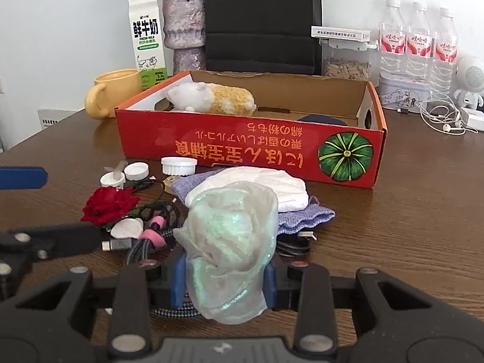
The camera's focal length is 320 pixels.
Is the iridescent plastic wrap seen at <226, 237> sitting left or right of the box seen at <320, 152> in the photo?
left

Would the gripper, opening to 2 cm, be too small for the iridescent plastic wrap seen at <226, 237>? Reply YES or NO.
YES

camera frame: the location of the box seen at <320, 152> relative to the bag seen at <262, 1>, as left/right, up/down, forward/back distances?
2.0 cm to the right, 34.1 cm down and 27.3 cm back

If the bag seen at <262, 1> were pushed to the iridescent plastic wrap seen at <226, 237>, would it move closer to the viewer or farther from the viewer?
closer

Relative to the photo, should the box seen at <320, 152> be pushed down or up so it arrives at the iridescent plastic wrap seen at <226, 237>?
down

